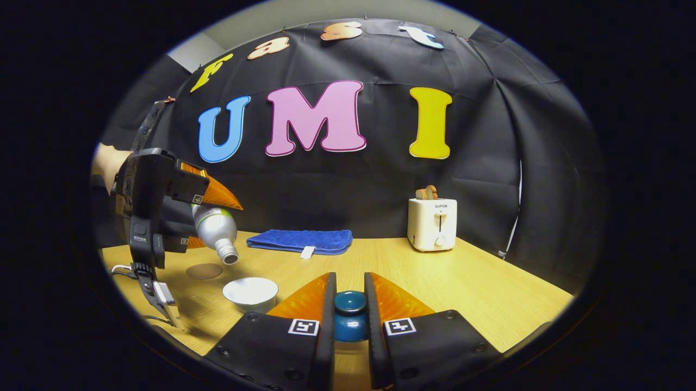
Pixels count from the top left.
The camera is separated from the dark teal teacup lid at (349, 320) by 84 millimetres.
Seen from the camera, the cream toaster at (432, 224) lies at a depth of 433 millimetres.
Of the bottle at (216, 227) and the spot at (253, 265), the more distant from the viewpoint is the spot at (253, 265).
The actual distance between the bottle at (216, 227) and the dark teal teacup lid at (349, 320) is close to 232 millimetres.
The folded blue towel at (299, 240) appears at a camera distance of 565 millimetres.
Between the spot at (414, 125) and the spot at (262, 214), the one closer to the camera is the spot at (414, 125).
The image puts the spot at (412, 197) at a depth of 617 millimetres.
